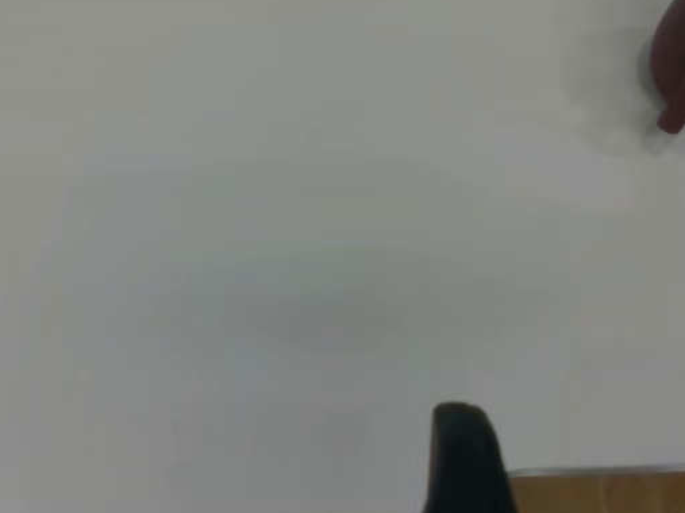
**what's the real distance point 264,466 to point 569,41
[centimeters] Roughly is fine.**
36 cm

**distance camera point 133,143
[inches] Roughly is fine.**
21 in

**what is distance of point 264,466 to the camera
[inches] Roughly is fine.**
18 in

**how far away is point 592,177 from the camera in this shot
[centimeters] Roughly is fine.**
54 cm

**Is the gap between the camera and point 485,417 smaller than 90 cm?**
yes

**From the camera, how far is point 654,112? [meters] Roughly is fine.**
0.56 m

